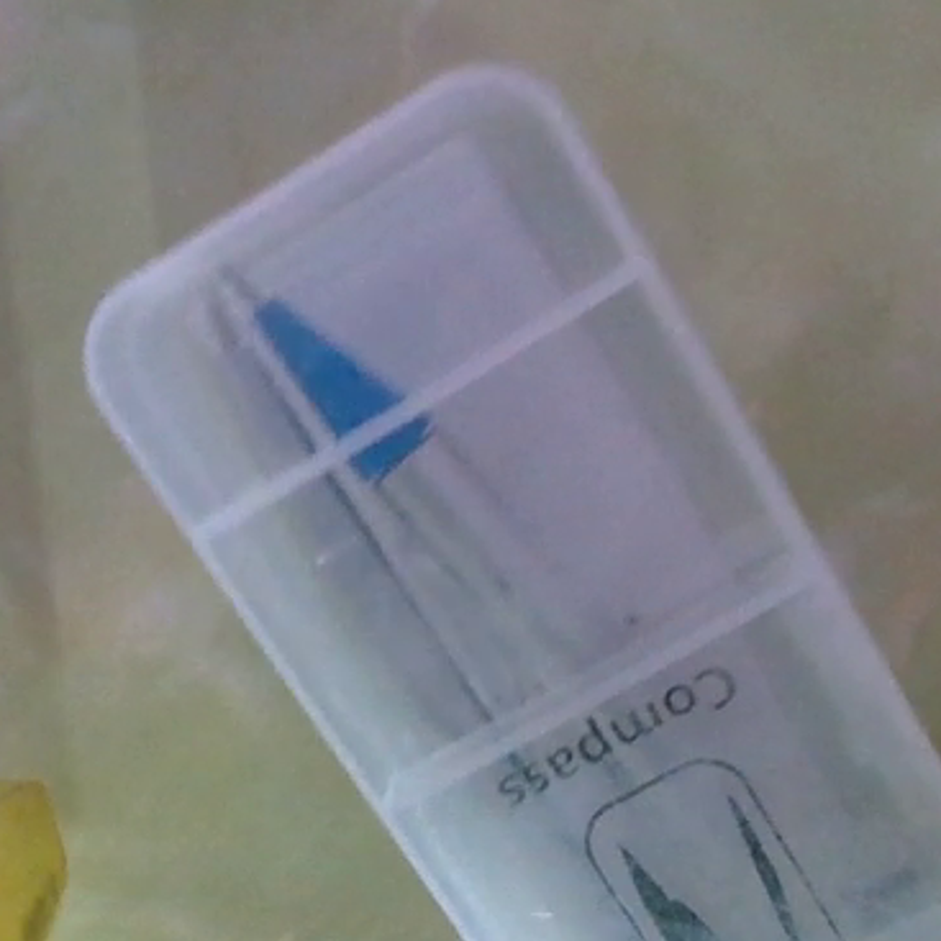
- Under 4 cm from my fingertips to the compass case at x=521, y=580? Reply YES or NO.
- YES
